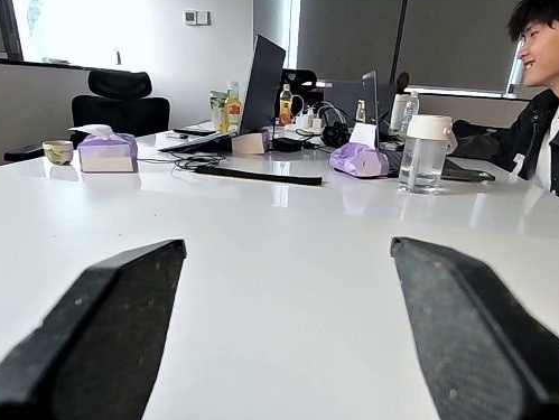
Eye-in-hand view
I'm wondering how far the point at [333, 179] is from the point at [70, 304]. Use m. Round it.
0.70 m
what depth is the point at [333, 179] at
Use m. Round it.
0.75 m
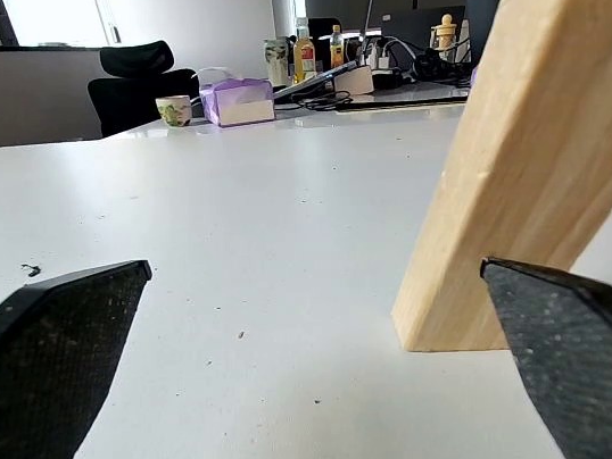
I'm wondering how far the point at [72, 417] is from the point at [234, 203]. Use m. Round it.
0.20 m
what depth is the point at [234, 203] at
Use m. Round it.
0.26 m
